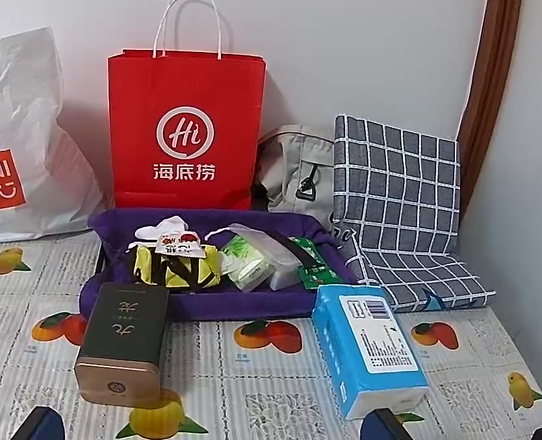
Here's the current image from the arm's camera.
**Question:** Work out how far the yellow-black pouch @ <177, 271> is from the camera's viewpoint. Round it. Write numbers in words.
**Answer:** Forty-eight centimetres.

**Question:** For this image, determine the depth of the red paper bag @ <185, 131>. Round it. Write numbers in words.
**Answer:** Fifty-eight centimetres.

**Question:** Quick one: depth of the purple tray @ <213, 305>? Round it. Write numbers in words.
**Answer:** Forty-six centimetres.

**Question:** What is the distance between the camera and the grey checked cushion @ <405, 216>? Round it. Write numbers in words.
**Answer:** Sixty-six centimetres.

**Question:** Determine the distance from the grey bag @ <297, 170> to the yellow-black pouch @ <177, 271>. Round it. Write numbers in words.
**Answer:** Twenty-nine centimetres.

